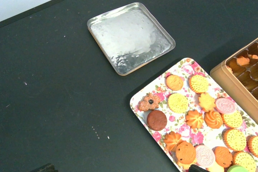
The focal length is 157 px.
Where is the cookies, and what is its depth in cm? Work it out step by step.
Location: (197, 84)
Edges: (188, 83), (208, 83)
Apparent size = 208 − 188 = 20 px
Actual size ≈ 5.0 cm
Distance from the camera = focal length × actual size ÷ apparent size = 157 × 5.0 ÷ 20 = 39.2 cm
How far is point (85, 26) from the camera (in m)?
0.427
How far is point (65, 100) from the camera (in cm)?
35.2
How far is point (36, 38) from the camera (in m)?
0.402
